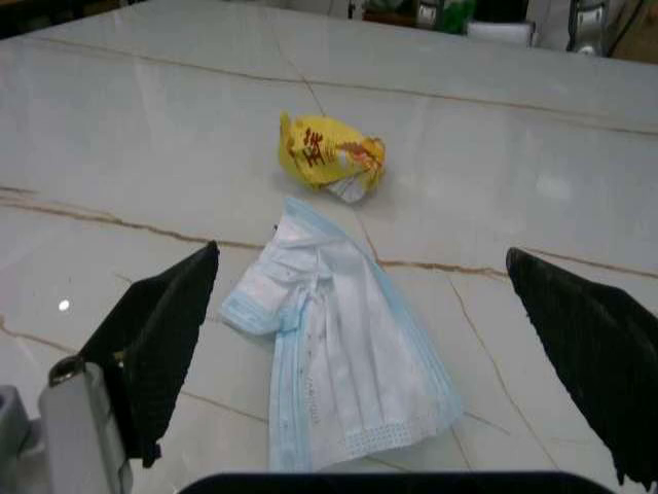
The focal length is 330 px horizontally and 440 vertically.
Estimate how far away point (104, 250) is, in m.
0.254
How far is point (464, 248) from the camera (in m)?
0.247
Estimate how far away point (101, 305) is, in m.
0.221
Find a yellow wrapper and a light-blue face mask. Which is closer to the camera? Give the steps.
Yellow wrapper: pixel (327, 154), depth ≈ 27.6 cm
Light-blue face mask: pixel (362, 386), depth ≈ 18.1 cm
Comparison: 18.1 < 27.6
Closer: light-blue face mask
